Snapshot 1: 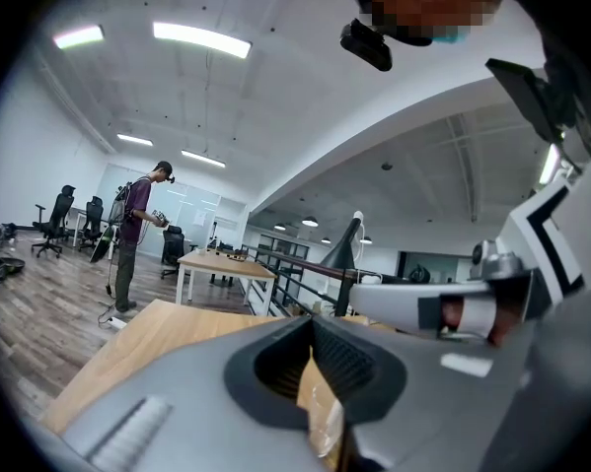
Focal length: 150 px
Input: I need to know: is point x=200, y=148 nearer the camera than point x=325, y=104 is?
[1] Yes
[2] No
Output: 2
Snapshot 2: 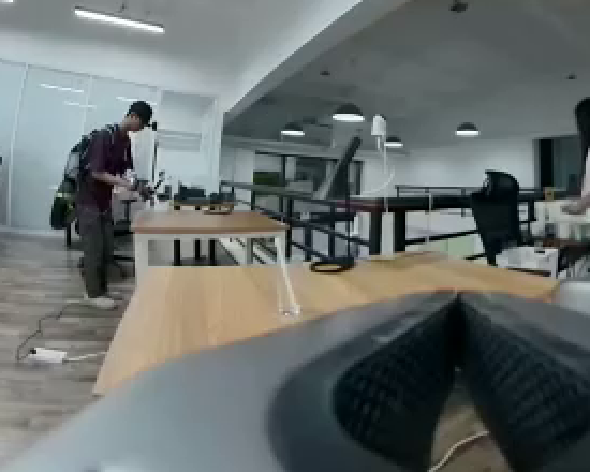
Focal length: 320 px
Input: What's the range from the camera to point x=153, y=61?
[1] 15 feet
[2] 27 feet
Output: 1
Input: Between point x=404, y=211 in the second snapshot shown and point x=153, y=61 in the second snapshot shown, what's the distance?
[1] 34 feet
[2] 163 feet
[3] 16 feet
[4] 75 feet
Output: 3
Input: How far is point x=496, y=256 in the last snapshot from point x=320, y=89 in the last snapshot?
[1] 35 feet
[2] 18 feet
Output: 2
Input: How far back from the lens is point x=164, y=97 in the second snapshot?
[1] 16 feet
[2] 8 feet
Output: 1
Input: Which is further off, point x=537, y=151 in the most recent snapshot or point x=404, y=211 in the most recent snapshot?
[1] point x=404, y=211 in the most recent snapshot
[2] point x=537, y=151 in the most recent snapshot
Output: 2
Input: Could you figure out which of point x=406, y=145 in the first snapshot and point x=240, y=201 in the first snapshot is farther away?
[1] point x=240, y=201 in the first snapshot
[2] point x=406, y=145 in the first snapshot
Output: 1
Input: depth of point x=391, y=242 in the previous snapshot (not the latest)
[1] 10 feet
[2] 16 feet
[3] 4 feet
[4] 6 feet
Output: 2
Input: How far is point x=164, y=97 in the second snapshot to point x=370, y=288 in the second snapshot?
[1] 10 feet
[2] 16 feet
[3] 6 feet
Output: 2
